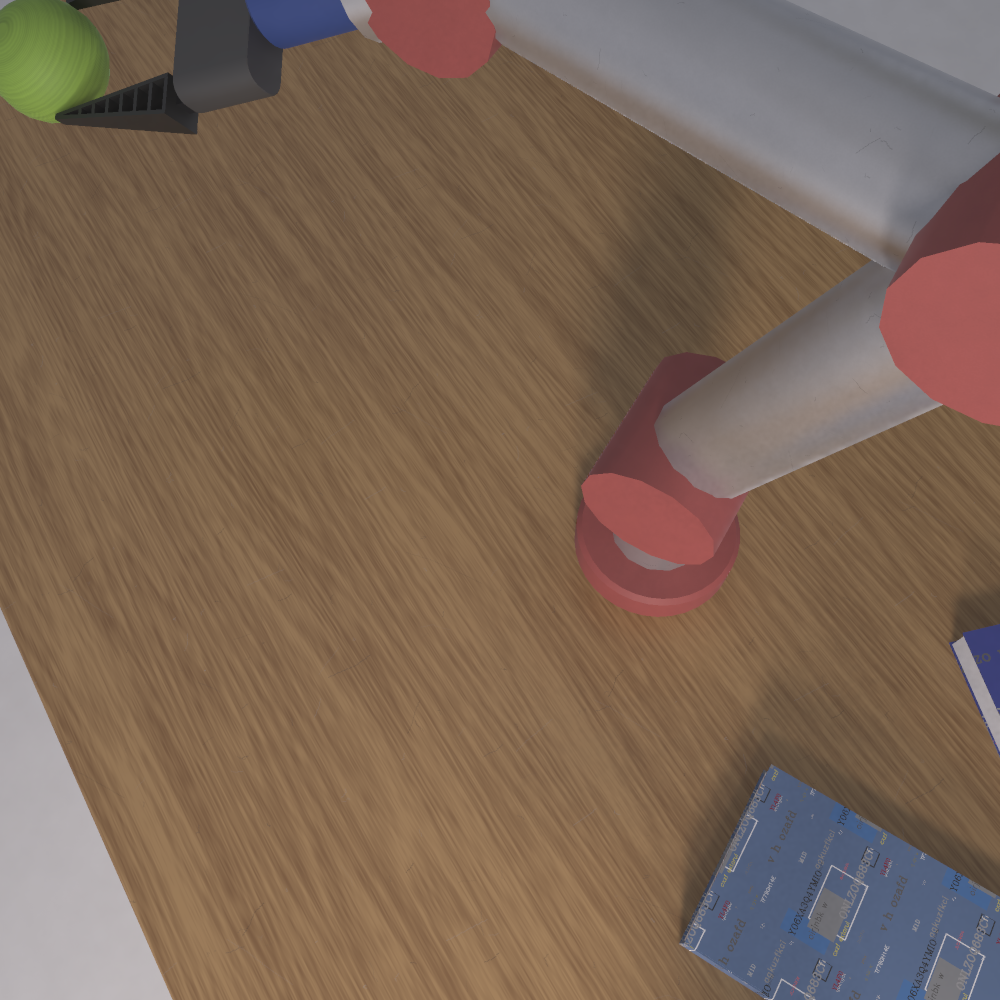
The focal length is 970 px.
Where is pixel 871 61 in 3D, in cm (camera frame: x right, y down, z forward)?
(15.1, -17.8, 39.6)

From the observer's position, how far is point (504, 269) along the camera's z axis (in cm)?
92.1

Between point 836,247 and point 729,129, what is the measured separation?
55.4 centimetres

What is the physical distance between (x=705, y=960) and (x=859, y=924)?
4.18 inches

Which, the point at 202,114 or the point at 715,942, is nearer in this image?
the point at 715,942

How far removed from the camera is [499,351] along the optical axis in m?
0.88

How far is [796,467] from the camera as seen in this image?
0.56m

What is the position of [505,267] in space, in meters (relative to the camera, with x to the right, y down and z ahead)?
(0.005, -0.220, 0.922)

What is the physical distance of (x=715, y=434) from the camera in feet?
1.83

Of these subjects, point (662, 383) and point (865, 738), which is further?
point (865, 738)

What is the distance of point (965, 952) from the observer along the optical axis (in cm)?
64.8

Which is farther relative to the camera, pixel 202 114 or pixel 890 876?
pixel 202 114

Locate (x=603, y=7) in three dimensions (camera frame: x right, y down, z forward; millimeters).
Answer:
(48, -230, 455)

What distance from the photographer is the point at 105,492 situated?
0.82m

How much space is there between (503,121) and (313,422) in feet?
1.29

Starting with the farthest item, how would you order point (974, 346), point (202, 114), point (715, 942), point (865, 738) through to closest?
point (202, 114) > point (865, 738) > point (715, 942) > point (974, 346)

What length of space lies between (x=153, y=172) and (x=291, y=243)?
0.565ft

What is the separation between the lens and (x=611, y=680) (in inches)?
29.62

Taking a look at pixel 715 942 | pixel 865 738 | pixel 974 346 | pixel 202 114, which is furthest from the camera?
pixel 202 114

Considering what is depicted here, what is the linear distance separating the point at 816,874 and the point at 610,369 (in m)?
0.44

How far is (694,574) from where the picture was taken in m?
0.75

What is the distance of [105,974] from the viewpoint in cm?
131.9

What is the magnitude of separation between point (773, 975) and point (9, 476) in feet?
2.33
